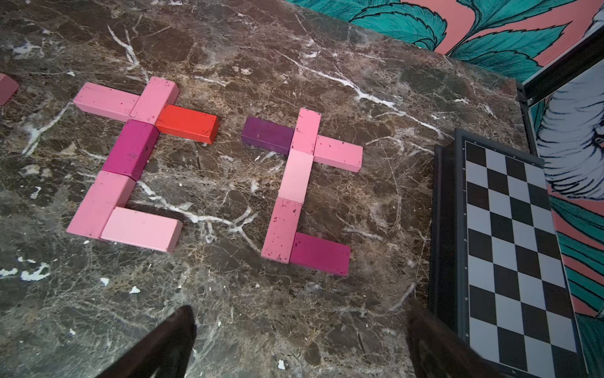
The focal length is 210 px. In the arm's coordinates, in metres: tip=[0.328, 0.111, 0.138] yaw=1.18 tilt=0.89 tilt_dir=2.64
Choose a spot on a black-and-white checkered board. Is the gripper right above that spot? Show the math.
Black-and-white checkered board: at (523, 326)
Where the gripper would land: (282, 304)
Error right in the image ≈ 0.230 m
Error up in the image ≈ -0.015 m
Image right, in the arm's axes = (cos(yaw), sin(yaw)) = (cos(1.18), sin(1.18)) = (0.381, 0.925)
Image up, in the arm's axes = (-sin(yaw), cos(yaw)) = (-0.925, 0.381)
Move = error right × image right + error up × image up = 0.230 × (0.381, 0.925) + (-0.015) × (-0.925, 0.381) = (0.102, 0.207) m
New position = tip + move = (0.328, 0.111) + (0.102, 0.207) = (0.430, 0.318) m
Length of the move = √(0.102² + 0.207²) = 0.231 m
Lined up (within 0.02 m)? 0.231 ≥ 0.02, so no
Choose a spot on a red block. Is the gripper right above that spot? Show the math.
Red block: at (193, 125)
Where the gripper would land: (282, 304)
Error right in the image ≈ -0.111 m
Error up in the image ≈ 0.172 m
Image right, in the arm's axes = (cos(yaw), sin(yaw)) = (cos(1.18), sin(1.18)) = (0.381, 0.925)
Image up, in the arm's axes = (-sin(yaw), cos(yaw)) = (-0.925, 0.381)
Move = error right × image right + error up × image up = -0.111 × (0.381, 0.925) + 0.172 × (-0.925, 0.381) = (-0.201, -0.037) m
New position = tip + move = (0.328, 0.111) + (-0.201, -0.037) = (0.127, 0.074) m
Length of the move = √((-0.201)² + (-0.037)²) = 0.204 m
Lined up (within 0.02 m)? 0.204 ≥ 0.02, so no
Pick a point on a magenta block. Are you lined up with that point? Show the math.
Magenta block: at (131, 151)
Where the gripper would land: (282, 304)
Error right in the image ≈ -0.166 m
Error up in the image ≈ 0.134 m
Image right, in the arm's axes = (cos(yaw), sin(yaw)) = (cos(1.18), sin(1.18)) = (0.381, 0.925)
Image up, in the arm's axes = (-sin(yaw), cos(yaw)) = (-0.925, 0.381)
Move = error right × image right + error up × image up = -0.166 × (0.381, 0.925) + 0.134 × (-0.925, 0.381) = (-0.187, -0.102) m
New position = tip + move = (0.328, 0.111) + (-0.187, -0.102) = (0.141, 0.009) m
Length of the move = √((-0.187)² + (-0.102)²) = 0.213 m
Lined up (within 0.02 m)? 0.213 ≥ 0.02, so no
